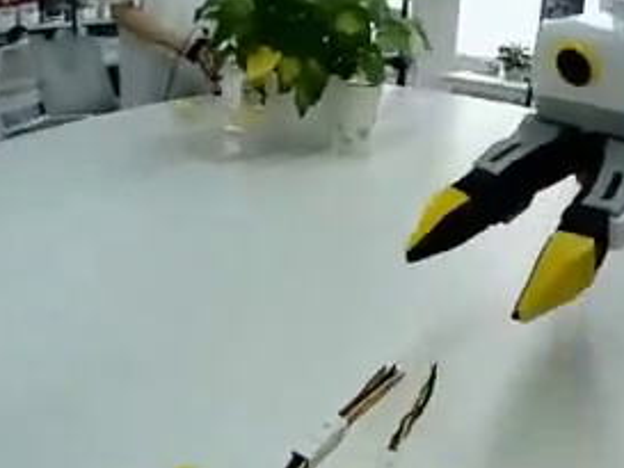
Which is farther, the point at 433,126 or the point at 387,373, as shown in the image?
the point at 433,126

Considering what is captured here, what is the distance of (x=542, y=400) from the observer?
25.7 centimetres

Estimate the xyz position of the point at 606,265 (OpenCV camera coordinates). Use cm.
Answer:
(30.4, 3.1, 43.2)

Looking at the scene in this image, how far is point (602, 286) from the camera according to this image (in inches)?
15.39

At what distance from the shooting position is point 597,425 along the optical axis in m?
0.232

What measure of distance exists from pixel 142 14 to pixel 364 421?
145.2 cm

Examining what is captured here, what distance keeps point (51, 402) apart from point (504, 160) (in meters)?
0.295

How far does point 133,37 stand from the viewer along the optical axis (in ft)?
4.449

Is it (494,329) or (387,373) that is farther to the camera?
(494,329)

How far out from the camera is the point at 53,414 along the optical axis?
233 mm

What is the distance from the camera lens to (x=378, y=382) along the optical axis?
0.891ft

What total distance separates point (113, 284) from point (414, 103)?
1263mm

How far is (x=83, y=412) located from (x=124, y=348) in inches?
2.46

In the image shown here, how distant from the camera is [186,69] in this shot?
4.573 ft

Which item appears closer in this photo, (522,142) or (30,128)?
(522,142)

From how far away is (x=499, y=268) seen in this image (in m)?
0.422

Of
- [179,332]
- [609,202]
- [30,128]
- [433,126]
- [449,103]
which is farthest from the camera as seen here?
[30,128]

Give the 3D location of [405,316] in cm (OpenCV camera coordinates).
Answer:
(6.8, 6.0, 34.3)

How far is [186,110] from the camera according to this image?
30.92 inches

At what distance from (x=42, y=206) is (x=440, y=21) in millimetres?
5730

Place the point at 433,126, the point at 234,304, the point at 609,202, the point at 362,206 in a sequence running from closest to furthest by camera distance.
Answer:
the point at 609,202 → the point at 234,304 → the point at 362,206 → the point at 433,126

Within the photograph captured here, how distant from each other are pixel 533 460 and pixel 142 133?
0.890 meters

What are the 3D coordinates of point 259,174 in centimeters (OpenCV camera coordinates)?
(-7.2, -8.1, 65.4)
